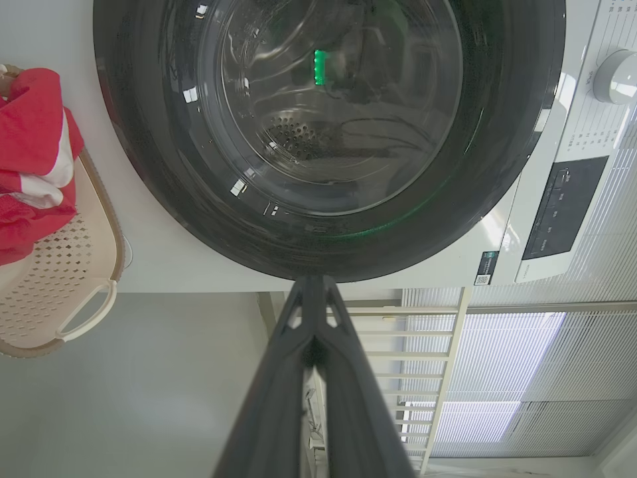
Give me the depth of the surface at (14, 277). I need it in m.
0.459

which of the door @ (154, 166) and the surface at (86, 445) does the camera see from farther away
surface at (86, 445)

Say whether the surface at (194, 309) is located less than 0.7 meters from the camera that shot this. Write 1 for yes and 0 for no.
0

Need to know the nearer one: the surface at (106, 59) or the surface at (476, 339).
surface at (106, 59)

